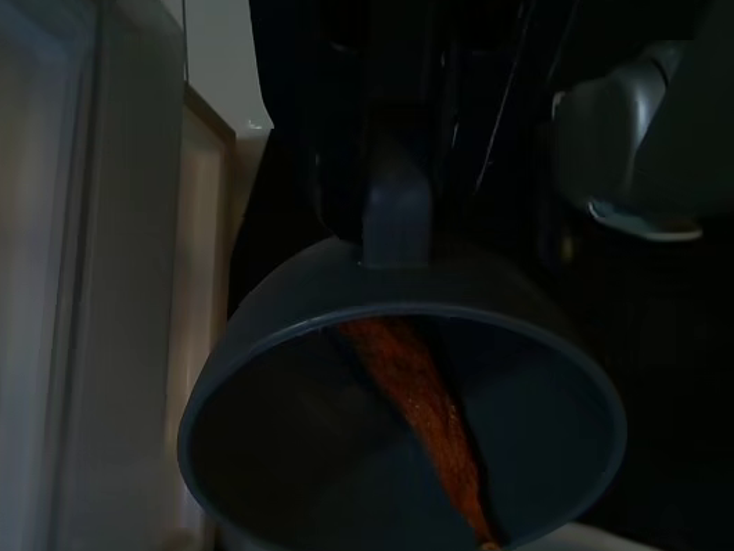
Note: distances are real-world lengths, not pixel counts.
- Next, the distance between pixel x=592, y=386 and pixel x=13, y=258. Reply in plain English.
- The direct distance between pixel x=592, y=386 and pixel x=13, y=258 works out to 35.6 cm.
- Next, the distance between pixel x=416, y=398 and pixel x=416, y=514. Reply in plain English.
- The direct distance between pixel x=416, y=398 and pixel x=416, y=514 works out to 3.2 cm.
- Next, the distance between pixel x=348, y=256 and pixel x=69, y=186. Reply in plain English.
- The direct distance between pixel x=348, y=256 and pixel x=69, y=186 works out to 33.0 cm.
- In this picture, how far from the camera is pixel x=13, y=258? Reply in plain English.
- Pixel x=13, y=258 has a depth from the camera of 33.7 cm.
